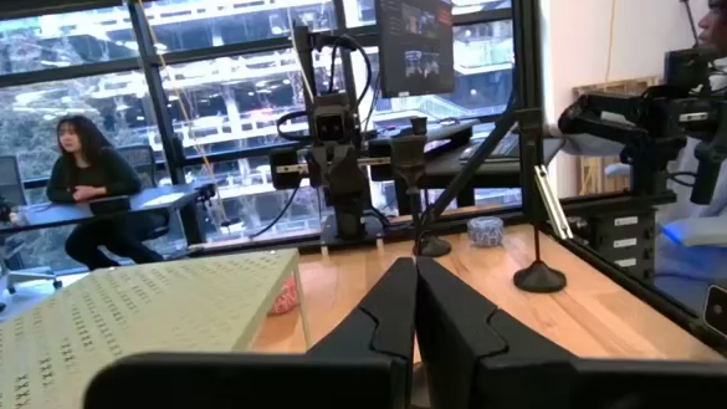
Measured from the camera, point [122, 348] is 0.26 m away.
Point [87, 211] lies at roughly 2.02 m from the camera.
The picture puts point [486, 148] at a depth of 0.76 m.
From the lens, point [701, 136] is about 0.73 m away.
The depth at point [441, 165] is 1.17 m.
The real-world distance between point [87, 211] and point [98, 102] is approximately 1.92 m.
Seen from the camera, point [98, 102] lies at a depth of 3.46 m.
